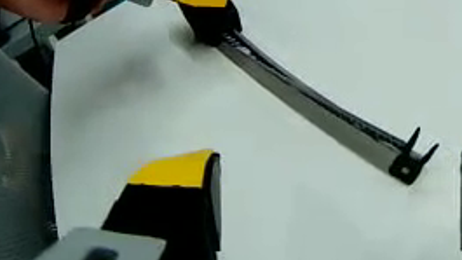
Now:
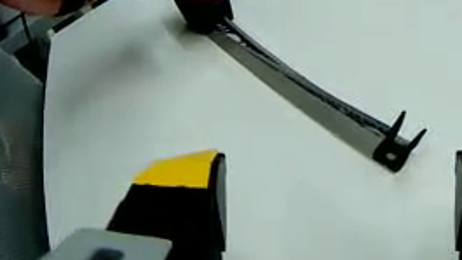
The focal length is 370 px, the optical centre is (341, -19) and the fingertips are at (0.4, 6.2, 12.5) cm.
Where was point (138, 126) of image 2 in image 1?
[145, 137]
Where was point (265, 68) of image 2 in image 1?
[277, 82]
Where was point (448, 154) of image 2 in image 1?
[455, 157]
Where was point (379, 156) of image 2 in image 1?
[394, 170]
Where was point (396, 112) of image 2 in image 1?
[411, 129]
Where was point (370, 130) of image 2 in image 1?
[385, 144]
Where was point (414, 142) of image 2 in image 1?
[426, 156]
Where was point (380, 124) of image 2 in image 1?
[395, 140]
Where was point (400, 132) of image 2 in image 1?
[414, 147]
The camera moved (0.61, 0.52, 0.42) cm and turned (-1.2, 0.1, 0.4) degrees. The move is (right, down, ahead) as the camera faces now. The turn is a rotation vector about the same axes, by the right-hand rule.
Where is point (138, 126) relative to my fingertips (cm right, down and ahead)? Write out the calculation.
Same point in image 1: (145, 137)
Lens distortion: too large to triangulate
Depth by eye ≈ 23.7 cm
Right of the camera ≈ -15.6 cm
Down from the camera ≈ 11.1 cm
Offset = (right, down, depth) − fingertips = (-15.6, 11.1, 23.7) − (0.4, 6.2, 12.5) = (-16.0, 4.9, 11.2) cm
Between the fingers? no
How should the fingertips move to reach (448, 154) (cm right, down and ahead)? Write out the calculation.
Same point in image 1: (455, 157)
Lens distortion: too large to triangulate
Depth by eye ≈ 15.8 cm
Right of the camera ≈ 5.1 cm
Down from the camera ≈ 8.3 cm
Offset = (right, down, depth) − fingertips = (5.1, 8.3, 15.8) − (0.4, 6.2, 12.5) = (4.7, 2.1, 3.3) cm
Between the fingers? no
